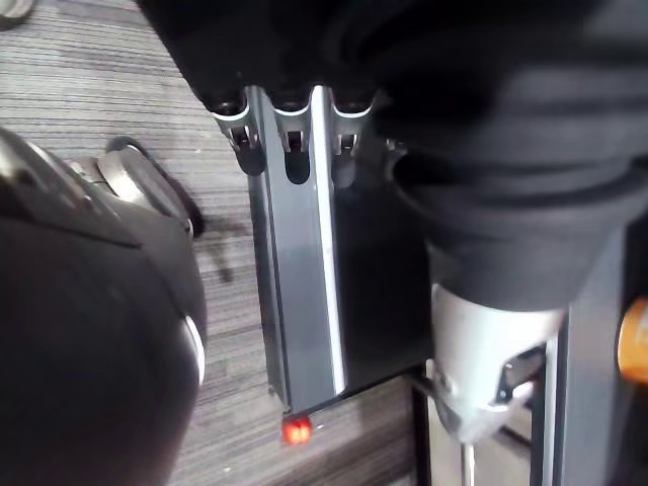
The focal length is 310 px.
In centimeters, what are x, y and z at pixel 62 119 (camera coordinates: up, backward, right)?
(22.0, -50.7, -44.9)

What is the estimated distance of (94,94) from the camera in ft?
1.73

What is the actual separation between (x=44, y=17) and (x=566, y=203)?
765mm

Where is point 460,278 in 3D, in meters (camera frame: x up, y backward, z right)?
(-0.008, -0.088, 0.037)

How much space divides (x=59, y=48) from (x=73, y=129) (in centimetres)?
13.2

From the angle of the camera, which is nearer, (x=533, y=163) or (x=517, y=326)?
(x=533, y=163)

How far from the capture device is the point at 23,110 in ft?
1.58

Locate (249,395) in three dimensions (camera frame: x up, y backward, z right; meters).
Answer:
(-0.327, -0.701, -0.190)

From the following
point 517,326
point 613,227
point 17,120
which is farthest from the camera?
point 17,120

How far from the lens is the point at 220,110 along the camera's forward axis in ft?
0.34

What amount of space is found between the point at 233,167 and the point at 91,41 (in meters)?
0.30

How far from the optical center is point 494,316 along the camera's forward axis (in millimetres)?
91

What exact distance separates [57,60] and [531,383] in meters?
0.75

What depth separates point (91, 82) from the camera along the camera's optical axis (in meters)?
0.52

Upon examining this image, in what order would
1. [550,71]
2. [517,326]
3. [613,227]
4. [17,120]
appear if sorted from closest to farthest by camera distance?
1. [550,71]
2. [613,227]
3. [517,326]
4. [17,120]

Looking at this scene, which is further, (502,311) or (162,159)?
(162,159)

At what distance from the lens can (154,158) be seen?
1.898ft

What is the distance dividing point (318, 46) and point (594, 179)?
0.206 feet

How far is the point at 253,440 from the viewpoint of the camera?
712mm

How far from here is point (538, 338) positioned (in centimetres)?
9.3

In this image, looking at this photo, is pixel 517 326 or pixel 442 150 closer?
pixel 442 150

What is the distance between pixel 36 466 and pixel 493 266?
0.445ft

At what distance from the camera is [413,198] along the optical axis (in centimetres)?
8.0
